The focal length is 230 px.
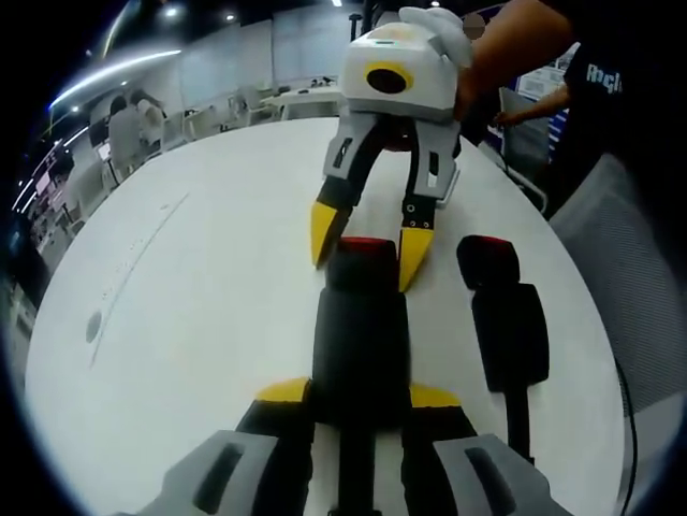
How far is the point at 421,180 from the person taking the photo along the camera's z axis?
5.57 inches

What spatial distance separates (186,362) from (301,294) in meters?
0.11

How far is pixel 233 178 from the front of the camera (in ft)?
0.98

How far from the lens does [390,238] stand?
0.684 ft

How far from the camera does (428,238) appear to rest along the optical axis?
146 millimetres

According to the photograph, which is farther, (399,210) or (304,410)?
(399,210)

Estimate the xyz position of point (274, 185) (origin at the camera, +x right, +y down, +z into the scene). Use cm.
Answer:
(-10.8, -12.5, 27.6)

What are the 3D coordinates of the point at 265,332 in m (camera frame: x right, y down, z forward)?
(-0.061, 0.039, 0.147)

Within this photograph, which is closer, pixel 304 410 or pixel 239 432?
pixel 239 432

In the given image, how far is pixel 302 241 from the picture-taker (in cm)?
20.4

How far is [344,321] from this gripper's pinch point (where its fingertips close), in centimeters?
3.6

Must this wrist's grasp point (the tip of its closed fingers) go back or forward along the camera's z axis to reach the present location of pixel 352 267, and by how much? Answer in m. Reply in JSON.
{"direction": "forward", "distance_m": 0.036}

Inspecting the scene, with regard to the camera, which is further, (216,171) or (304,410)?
(216,171)

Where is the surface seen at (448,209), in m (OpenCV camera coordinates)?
(0.113, -0.082, 0.247)

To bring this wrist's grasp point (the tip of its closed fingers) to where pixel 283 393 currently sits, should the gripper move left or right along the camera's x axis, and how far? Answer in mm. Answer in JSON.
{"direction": "left", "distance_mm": 35}

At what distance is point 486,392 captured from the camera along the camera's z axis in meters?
0.12

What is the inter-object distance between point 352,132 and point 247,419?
0.632 ft

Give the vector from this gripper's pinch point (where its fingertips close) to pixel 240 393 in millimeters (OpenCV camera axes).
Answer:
(-75, 16, 2)

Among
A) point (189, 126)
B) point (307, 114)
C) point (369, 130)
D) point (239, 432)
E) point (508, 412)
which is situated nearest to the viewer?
point (239, 432)

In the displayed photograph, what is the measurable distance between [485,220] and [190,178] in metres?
0.50

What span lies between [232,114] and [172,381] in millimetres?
4525

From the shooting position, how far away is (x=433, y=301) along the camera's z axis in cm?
16.5

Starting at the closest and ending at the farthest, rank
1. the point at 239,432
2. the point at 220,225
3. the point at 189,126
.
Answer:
the point at 239,432, the point at 220,225, the point at 189,126

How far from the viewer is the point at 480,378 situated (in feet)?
0.41

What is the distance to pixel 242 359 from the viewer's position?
5.23 inches

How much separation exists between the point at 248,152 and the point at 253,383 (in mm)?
446

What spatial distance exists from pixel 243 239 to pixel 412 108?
0.628 feet
